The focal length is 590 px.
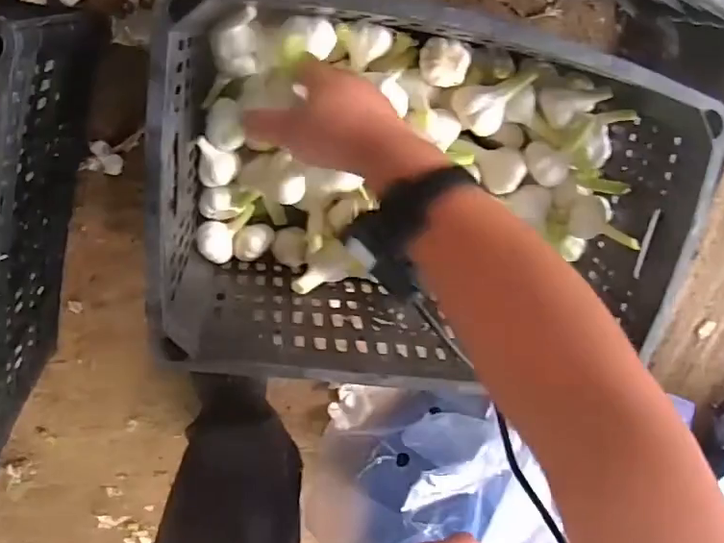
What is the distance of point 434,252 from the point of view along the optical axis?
0.337 metres

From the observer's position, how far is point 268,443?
23.79 inches

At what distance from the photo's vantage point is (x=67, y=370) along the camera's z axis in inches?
27.70

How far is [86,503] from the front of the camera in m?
0.813

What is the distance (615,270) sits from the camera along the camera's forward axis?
56.3cm

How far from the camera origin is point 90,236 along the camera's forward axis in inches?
24.74

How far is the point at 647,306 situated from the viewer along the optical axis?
50.7 centimetres

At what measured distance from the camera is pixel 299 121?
0.390 m

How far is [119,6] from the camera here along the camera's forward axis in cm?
51.6
